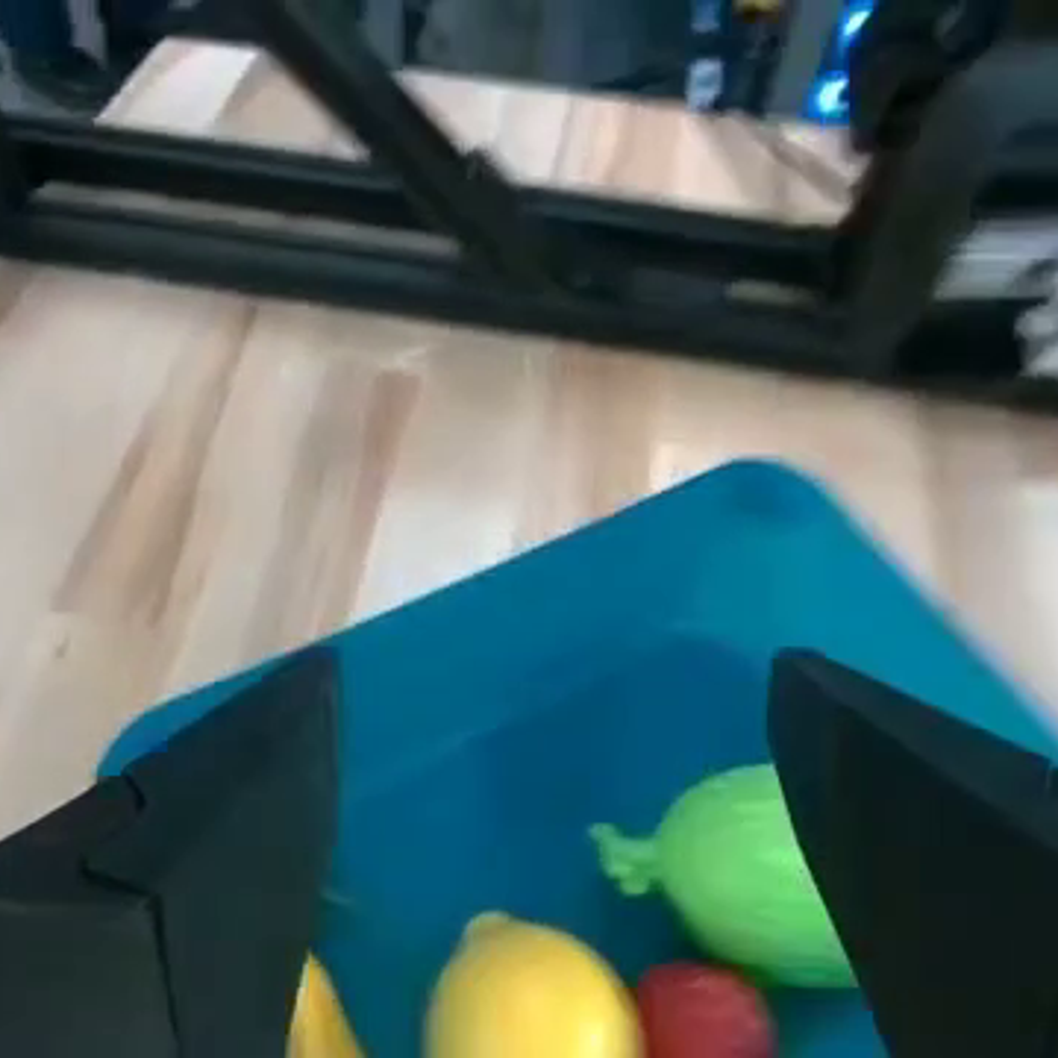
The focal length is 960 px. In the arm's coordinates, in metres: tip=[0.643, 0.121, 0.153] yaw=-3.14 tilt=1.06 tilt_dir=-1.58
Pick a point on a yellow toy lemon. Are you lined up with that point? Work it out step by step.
Yellow toy lemon: at (533, 1000)
Where the gripper would land if lowered straight down: (525, 963)
Offset right in the image ≈ 0.001 m
Offset up in the image ≈ -0.007 m
Image right, in the arm's axes = (cos(yaw), sin(yaw)) = (cos(-3.14), sin(-3.14)) = (-1.000, -0.002)
Image up, in the arm's axes = (-sin(yaw), cos(yaw)) = (0.002, -1.000)
Move = offset right × image right + offset up × image up = 0.001 × (-1.000, -0.002) + (-0.007) × (0.002, -1.000) = (-0.001, 0.007) m
Target = tip + move = (0.643, 0.121) + (-0.001, 0.007) = (0.642, 0.128) m
Length of the move = √((-0.001)² + 0.007²) = 0.007 m
Lined up (within 0.02 m)? 0.007 < 0.02, so yes
